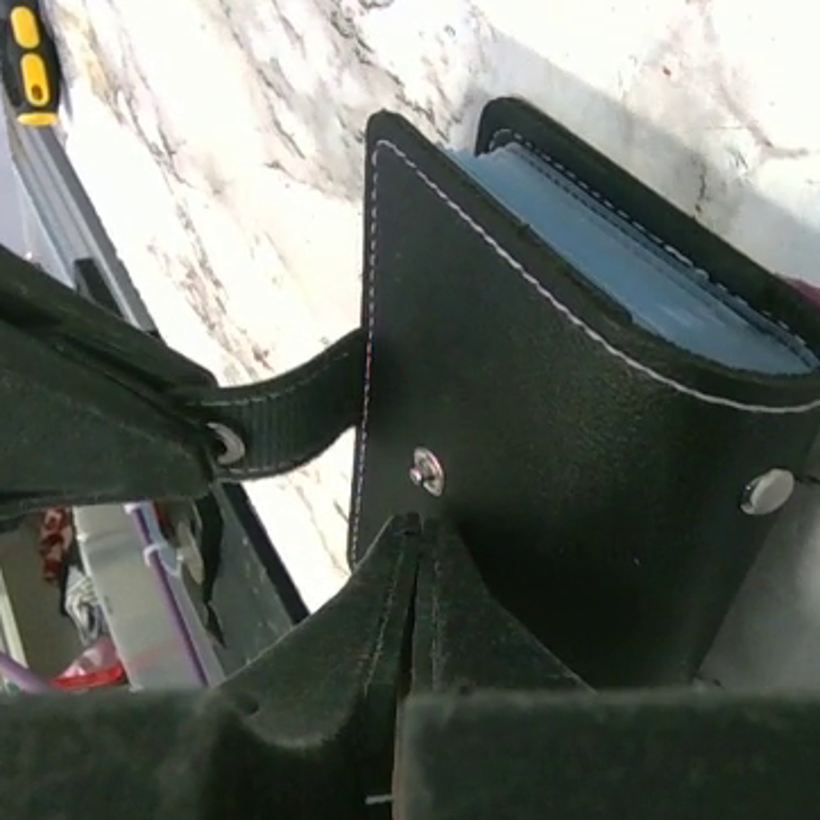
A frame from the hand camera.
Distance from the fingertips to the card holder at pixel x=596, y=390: six centimetres.
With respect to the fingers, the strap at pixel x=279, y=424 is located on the left.
